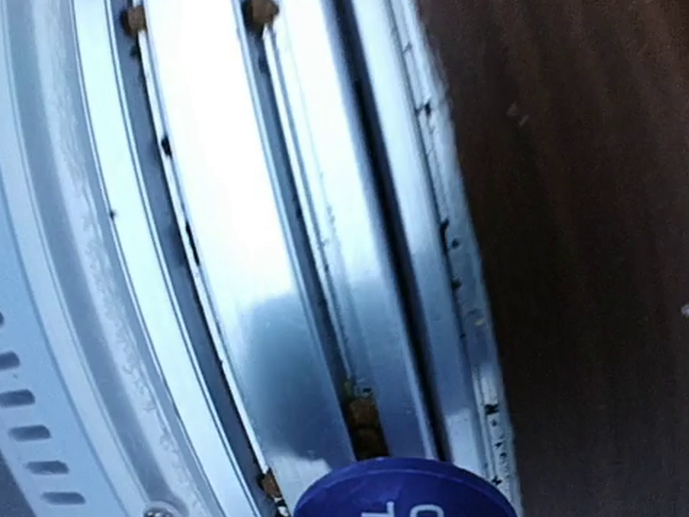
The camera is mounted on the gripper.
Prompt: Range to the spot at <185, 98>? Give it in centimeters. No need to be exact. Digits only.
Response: 10

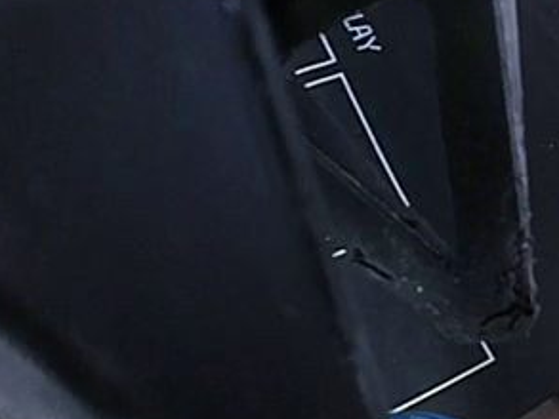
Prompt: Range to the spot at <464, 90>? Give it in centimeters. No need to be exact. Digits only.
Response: 9

